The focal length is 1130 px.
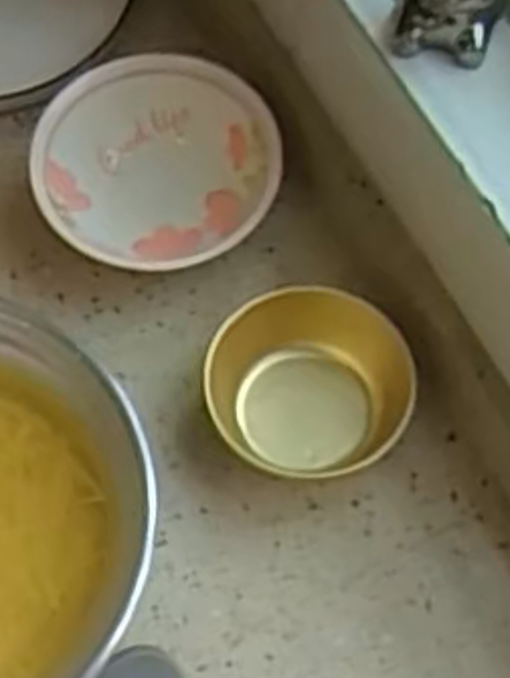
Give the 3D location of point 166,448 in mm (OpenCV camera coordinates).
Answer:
(-52, 65, 668)

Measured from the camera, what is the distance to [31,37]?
0.82 meters

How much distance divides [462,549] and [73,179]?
1.078 ft

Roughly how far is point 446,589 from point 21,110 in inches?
16.40

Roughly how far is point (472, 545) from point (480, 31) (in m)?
0.28

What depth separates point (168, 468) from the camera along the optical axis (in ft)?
2.17

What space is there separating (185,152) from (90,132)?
0.205 ft

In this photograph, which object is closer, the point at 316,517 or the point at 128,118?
the point at 316,517

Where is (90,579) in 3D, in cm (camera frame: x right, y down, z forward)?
(-8.9, 13.0, 60.0)

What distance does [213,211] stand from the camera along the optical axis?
2.404 ft

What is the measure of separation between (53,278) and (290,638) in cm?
27.2

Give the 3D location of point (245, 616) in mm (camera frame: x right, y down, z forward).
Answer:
(-5, 155, 623)

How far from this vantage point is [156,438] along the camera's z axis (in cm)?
67.1

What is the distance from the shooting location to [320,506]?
65.2cm

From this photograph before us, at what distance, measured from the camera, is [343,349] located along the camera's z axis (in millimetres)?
680

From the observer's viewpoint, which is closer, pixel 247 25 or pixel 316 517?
pixel 316 517

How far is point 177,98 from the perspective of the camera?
2.447 feet

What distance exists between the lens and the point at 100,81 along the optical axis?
0.73 m

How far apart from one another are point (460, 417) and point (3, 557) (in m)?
0.27

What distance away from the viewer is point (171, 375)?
0.69 metres
